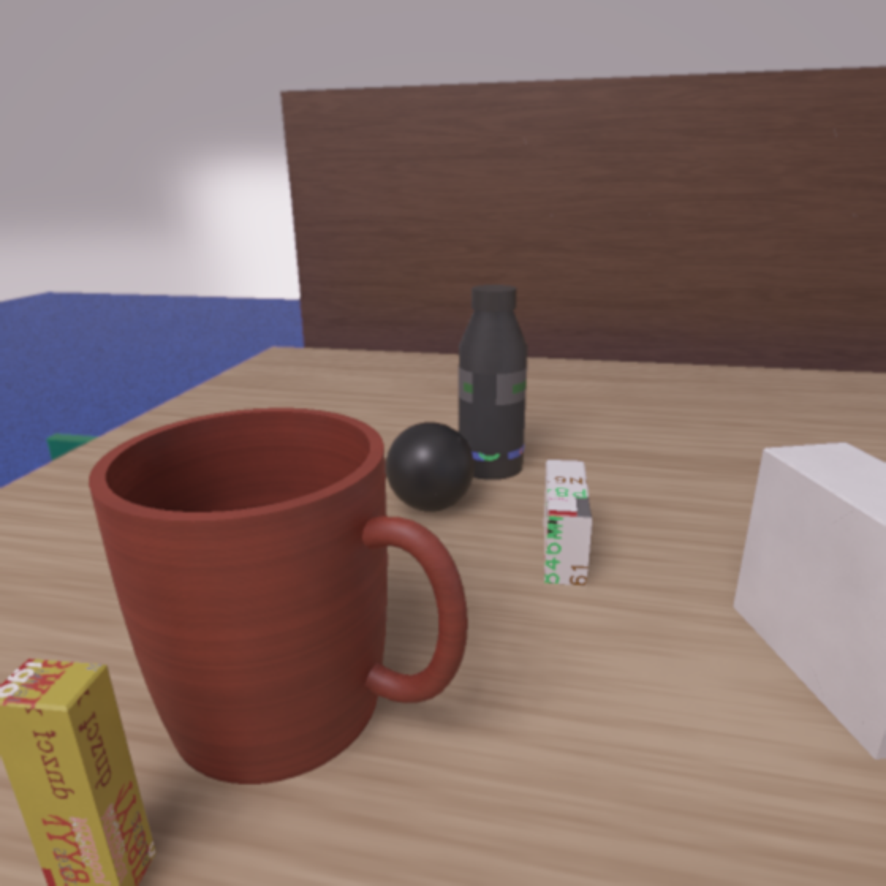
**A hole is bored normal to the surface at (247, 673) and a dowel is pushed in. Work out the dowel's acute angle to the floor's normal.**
Around 87°.

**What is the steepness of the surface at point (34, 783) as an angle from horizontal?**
Around 90°.

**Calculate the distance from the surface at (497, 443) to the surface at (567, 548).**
Around 131 mm.

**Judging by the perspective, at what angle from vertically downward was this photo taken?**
Around 68°.

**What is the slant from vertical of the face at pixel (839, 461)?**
Around 90°.

